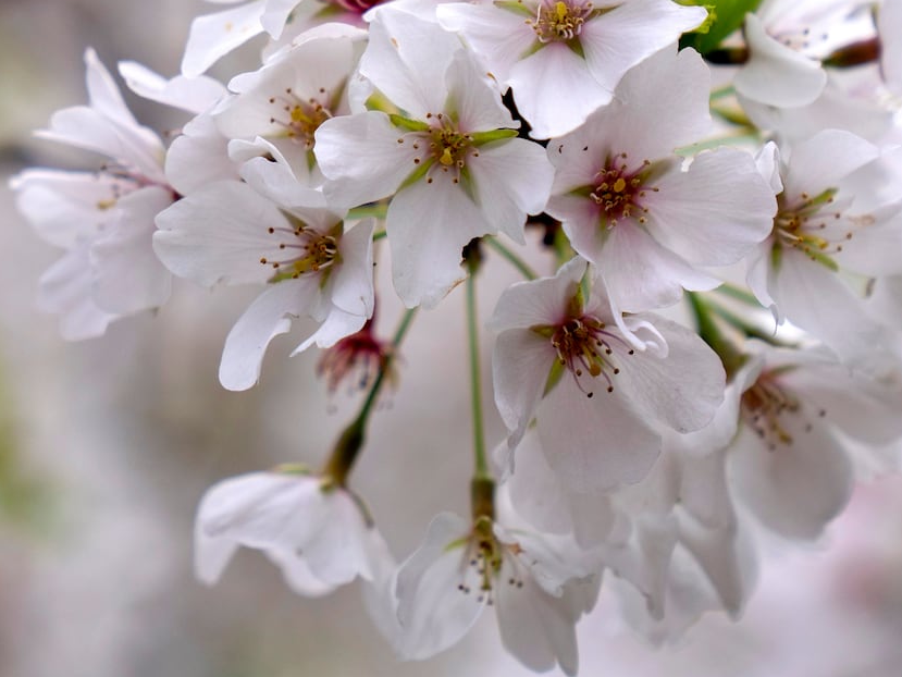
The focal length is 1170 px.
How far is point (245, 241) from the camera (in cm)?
12.6
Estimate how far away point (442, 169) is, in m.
0.119
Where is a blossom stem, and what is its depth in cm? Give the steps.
Position in the image: (474, 378)
Edges: (471, 261), (480, 479)
Apparent span = sqrt((480 - 471)^2 + (479 - 261)^2) = 218 px
Physical span ≈ 2.7 cm
Distance from the camera = focal length * physical span / apparent span = 1170 * 2.7 / 218 = 14.5 cm
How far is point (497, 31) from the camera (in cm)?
11.9
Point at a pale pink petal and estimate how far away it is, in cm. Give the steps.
Position in the image: (436, 591)
Edges: (424, 656), (448, 514)
Apparent span = sqrt((448 - 424)^2 + (656 - 514)^2) = 144 px
Physical span ≈ 1.6 cm
Distance from the camera = focal length * physical span / apparent span = 1170 * 1.6 / 144 = 13.0 cm
